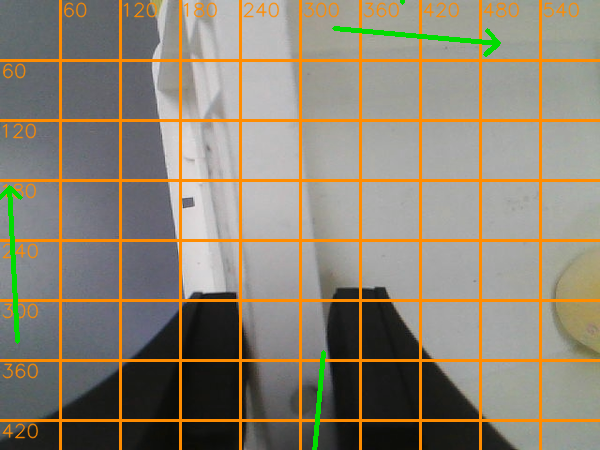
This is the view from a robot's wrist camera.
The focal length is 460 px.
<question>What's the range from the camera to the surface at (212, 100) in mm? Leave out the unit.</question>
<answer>121</answer>
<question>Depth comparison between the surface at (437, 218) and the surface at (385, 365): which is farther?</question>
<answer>surface at (437, 218)</answer>
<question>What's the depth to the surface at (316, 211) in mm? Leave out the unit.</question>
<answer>344</answer>
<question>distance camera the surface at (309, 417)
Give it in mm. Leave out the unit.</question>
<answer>87</answer>
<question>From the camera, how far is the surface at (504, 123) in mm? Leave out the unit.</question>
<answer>375</answer>
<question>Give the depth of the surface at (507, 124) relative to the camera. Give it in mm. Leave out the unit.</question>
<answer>377</answer>
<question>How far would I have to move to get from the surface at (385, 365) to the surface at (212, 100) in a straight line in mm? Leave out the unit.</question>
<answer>78</answer>
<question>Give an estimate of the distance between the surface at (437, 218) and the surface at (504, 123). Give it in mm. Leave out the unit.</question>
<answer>102</answer>
